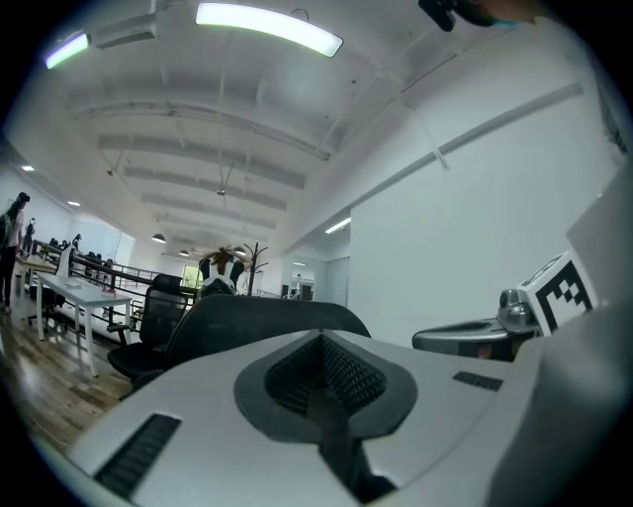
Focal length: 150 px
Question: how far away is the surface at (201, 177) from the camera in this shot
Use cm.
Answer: about 348.1 centimetres

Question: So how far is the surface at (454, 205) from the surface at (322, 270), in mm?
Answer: about 5109 millimetres

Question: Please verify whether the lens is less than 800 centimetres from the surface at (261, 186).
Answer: yes

